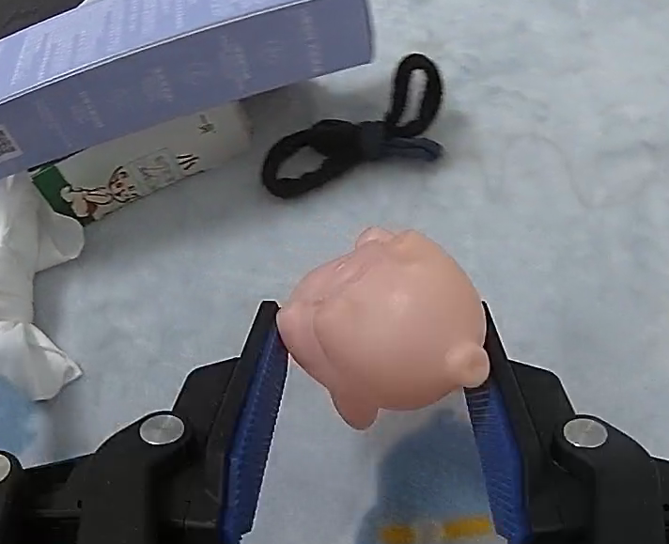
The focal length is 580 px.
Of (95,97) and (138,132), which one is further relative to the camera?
(138,132)

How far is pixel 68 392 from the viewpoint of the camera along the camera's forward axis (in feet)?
0.577

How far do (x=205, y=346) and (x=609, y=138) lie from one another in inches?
6.22

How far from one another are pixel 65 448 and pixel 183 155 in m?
0.112

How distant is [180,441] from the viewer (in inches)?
3.19

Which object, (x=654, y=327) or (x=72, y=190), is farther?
(x=72, y=190)

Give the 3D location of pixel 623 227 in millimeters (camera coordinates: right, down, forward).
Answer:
(94, -12, 171)

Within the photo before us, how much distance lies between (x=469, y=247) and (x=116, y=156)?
12.6cm

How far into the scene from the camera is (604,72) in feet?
0.683

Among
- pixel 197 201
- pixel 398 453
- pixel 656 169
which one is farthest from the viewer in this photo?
pixel 197 201

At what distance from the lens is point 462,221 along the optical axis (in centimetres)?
18.4

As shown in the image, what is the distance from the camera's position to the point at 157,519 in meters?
0.069

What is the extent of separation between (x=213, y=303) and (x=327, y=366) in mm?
91

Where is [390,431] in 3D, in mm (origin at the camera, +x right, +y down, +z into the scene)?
(15, 44, 154)

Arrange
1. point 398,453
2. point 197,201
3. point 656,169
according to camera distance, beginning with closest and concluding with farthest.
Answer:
point 398,453
point 656,169
point 197,201

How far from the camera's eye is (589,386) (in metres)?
0.148

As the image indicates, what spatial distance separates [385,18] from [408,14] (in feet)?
0.036

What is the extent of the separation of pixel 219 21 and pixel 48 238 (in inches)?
4.16

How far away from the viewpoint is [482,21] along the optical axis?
238 millimetres

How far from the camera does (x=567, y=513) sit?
7.0 cm

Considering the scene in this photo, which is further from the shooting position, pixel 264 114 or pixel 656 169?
pixel 264 114

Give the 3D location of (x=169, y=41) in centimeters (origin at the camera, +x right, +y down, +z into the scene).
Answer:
(-5.0, -6.6, 15.6)

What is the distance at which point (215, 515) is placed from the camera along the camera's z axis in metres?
0.073
